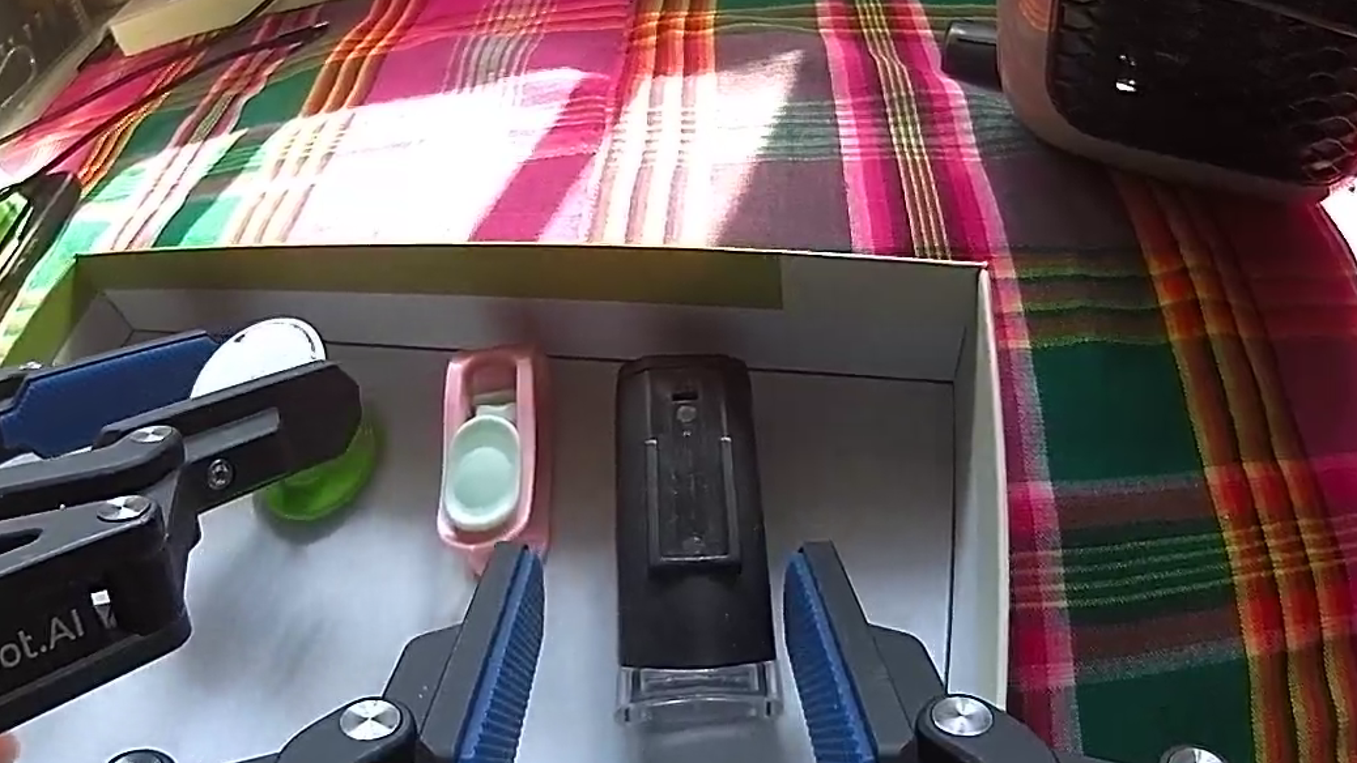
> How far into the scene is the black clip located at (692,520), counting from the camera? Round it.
0.13 m
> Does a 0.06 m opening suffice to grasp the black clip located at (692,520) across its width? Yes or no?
yes
